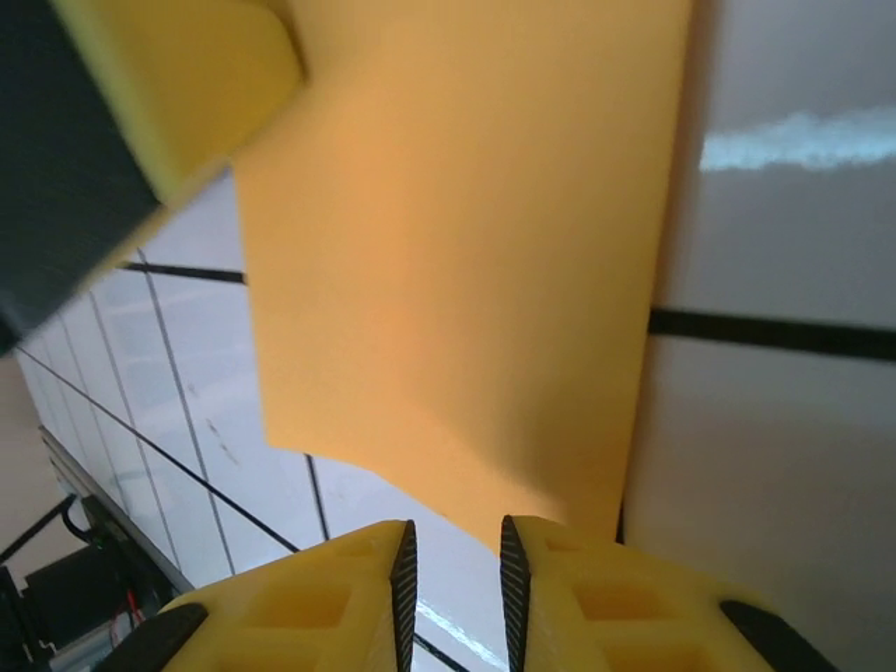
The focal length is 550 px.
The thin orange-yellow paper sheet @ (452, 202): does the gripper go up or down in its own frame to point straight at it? It's up in the gripper's frame.
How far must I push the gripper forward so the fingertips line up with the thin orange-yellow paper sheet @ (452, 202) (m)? 0.029 meters from the fingertips.
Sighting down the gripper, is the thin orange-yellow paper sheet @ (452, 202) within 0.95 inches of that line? No.
